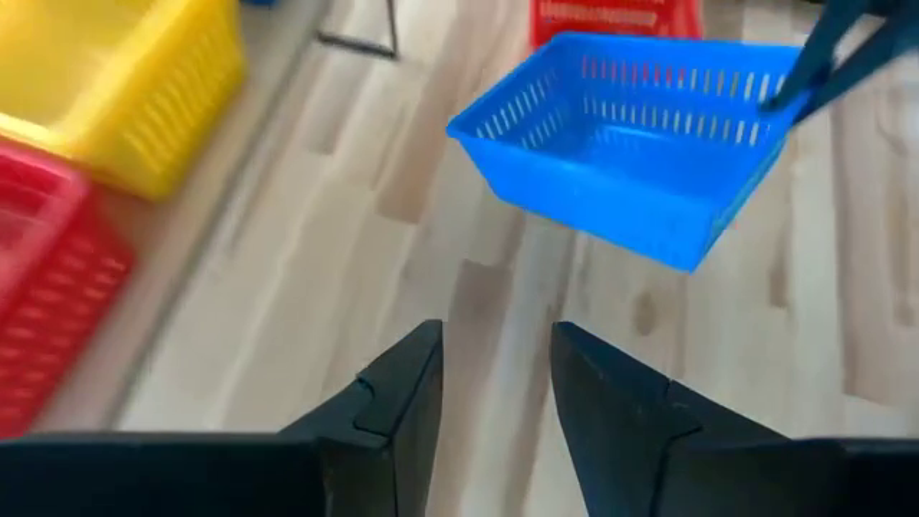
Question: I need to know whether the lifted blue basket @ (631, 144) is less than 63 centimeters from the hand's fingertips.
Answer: Yep

